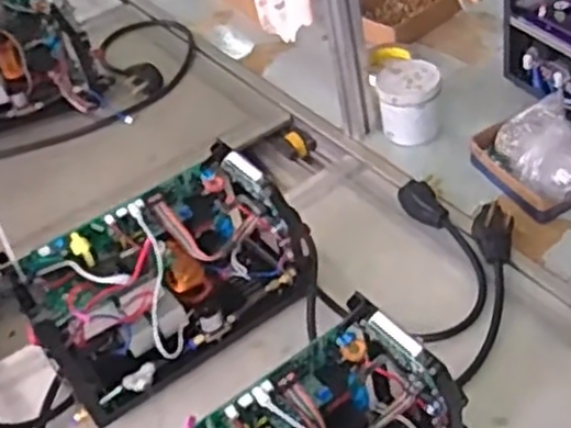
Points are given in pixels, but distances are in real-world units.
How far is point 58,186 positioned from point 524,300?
746 millimetres

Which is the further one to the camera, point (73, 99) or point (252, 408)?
point (73, 99)

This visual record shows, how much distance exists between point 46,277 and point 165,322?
140 millimetres

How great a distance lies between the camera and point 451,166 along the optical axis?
44.95 inches

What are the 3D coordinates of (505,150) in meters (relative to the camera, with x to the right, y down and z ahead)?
(0.309, -0.089, 1.057)

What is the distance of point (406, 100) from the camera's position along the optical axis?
3.670 ft

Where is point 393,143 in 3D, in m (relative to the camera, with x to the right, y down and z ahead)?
(0.165, -0.108, 1.173)

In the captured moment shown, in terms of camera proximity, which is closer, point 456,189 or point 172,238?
point 172,238

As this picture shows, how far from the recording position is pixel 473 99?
48.53 inches

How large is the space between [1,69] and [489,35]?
84.1cm

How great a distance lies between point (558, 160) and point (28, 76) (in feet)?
3.000

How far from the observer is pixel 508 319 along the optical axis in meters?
0.897

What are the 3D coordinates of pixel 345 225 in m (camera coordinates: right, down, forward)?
(0.085, 0.016, 1.085)

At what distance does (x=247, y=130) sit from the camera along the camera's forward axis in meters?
1.291

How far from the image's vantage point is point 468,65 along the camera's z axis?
4.229 feet

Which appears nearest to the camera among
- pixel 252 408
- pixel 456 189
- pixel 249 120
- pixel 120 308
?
pixel 252 408

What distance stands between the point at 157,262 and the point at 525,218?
480 millimetres

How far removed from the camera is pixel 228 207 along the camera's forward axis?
982 millimetres

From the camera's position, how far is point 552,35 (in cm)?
111.3

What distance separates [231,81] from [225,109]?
0.287ft

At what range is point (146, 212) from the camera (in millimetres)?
897

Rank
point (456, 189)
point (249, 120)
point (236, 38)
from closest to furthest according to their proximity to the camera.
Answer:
point (456, 189), point (249, 120), point (236, 38)

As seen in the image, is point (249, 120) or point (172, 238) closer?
point (172, 238)
